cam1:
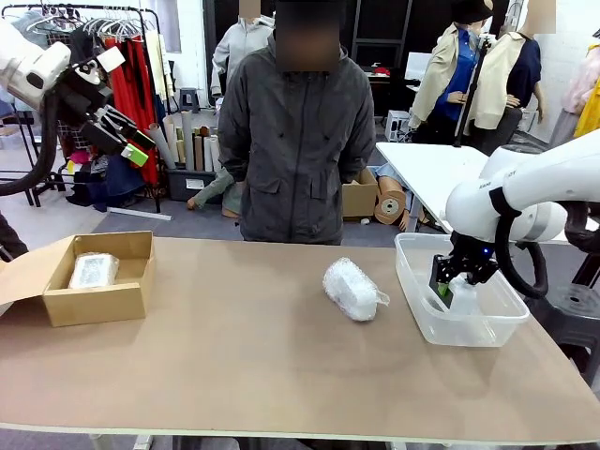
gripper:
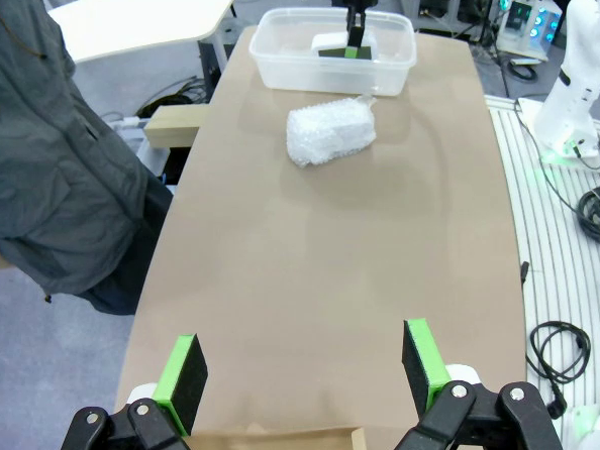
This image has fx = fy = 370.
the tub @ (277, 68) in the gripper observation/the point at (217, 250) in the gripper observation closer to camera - the point at (217, 250) in the gripper observation
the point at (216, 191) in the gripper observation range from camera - 62.7 centimeters
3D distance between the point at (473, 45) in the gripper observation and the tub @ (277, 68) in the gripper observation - 231.9 centimeters
